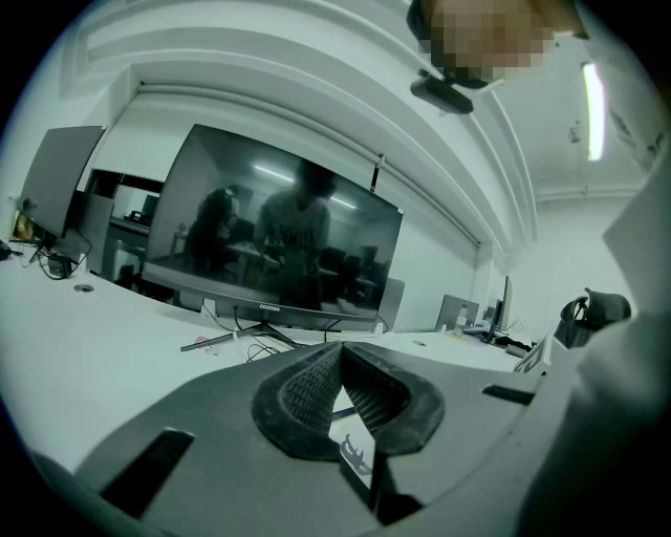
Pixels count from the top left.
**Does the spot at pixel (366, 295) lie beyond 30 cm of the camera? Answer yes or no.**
Yes.

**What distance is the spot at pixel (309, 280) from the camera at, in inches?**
14.2 in.

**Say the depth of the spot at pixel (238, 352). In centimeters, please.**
27.5 cm.

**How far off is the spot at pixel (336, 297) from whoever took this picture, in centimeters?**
39.3 cm.

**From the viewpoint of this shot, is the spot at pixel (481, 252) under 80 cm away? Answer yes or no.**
No.

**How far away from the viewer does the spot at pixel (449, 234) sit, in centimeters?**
128.6 cm.

